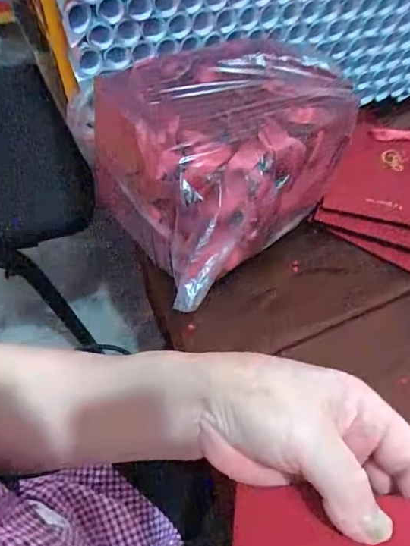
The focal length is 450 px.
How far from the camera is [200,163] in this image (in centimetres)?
39.2

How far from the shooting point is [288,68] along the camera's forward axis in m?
0.465

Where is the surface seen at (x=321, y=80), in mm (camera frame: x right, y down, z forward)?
(120, -198, 467)

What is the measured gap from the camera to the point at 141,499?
1.371 ft

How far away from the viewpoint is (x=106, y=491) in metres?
0.403

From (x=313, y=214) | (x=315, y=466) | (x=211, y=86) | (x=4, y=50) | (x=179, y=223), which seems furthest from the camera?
(x=4, y=50)

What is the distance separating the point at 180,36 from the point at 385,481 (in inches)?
19.06

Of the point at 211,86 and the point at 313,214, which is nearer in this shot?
the point at 211,86

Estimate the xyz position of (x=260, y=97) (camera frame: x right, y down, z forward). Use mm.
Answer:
(53, -171, 440)

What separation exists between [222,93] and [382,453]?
355 mm

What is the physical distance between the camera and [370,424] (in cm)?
21.1

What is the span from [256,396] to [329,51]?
54.9 centimetres

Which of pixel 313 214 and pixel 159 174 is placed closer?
pixel 159 174

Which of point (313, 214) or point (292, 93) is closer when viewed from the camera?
point (292, 93)

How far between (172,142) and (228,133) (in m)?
0.050

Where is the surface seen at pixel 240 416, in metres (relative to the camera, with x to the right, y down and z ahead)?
(0.016, 0.065, 0.203)

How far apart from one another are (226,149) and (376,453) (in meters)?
0.276

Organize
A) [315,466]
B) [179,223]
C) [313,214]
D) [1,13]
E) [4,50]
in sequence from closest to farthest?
[315,466], [179,223], [313,214], [1,13], [4,50]

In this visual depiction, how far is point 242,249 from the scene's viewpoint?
431 millimetres

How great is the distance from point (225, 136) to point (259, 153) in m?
0.036

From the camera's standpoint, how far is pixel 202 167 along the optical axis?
1.287ft

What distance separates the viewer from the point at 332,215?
0.522 meters

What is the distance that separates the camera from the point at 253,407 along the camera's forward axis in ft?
0.651
